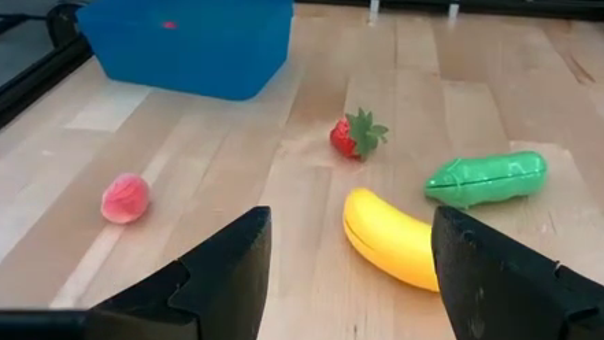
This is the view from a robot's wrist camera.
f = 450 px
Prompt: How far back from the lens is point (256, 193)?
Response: approx. 31.7 centimeters

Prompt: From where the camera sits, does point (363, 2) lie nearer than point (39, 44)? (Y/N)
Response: Y

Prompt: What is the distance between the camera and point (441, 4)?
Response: approx. 58.6 centimeters

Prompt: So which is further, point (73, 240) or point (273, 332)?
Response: point (73, 240)

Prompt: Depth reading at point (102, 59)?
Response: approx. 43.6 centimeters

